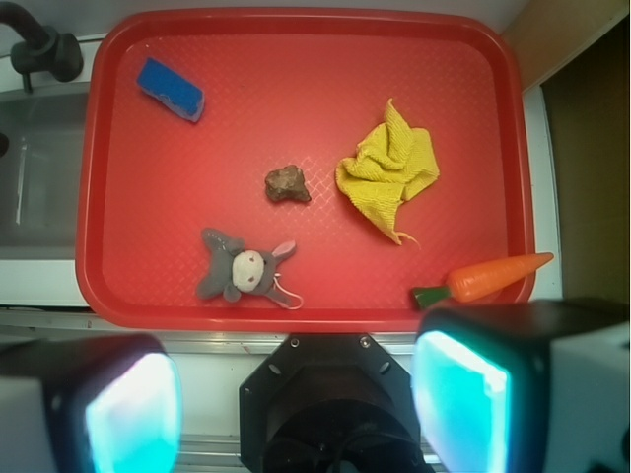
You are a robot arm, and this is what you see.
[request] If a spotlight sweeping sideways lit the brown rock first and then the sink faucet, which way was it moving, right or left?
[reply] Left.
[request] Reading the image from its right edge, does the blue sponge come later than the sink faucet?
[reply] No.
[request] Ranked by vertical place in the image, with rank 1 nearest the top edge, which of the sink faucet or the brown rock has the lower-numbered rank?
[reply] The sink faucet.
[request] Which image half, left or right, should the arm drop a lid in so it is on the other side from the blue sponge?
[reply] Right.
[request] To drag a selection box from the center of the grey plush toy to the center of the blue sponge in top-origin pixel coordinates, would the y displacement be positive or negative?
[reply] Negative.
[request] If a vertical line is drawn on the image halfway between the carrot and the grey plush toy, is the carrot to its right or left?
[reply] Right.
